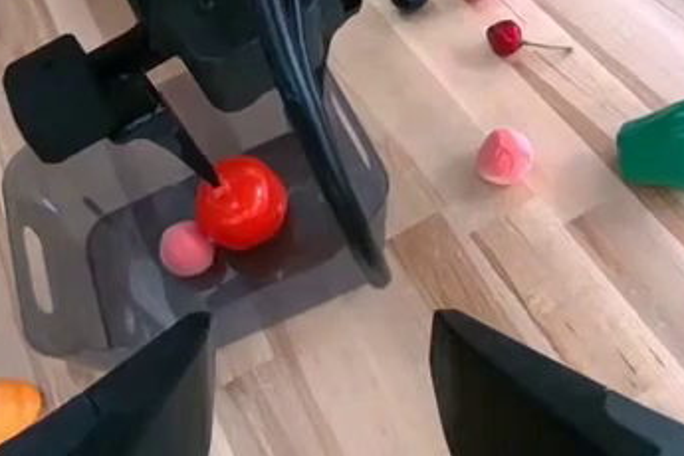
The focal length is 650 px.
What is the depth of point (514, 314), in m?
0.349
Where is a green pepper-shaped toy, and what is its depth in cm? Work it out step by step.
Position in the image: (679, 143)
Edge pixels: (682, 100), (682, 189)
Size in pixels = 189 - 100 = 89 px
Actual size ~ 4.7 cm
Depth = focal length * actual size / size in pixels = 650 * 4.7 / 89 = 34.3 cm
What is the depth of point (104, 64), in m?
0.277
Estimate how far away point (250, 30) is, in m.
0.223
